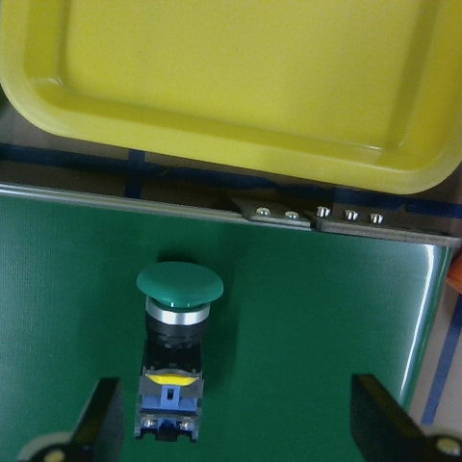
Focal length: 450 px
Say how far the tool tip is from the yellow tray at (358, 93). 20 cm.
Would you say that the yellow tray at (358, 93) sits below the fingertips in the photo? No.
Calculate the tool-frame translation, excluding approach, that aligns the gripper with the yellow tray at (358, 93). Right by 8 cm, up by 13 cm.
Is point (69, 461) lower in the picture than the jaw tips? Yes.
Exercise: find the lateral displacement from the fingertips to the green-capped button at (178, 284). Left by 2 cm.
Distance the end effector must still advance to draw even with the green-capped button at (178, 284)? 5 cm.
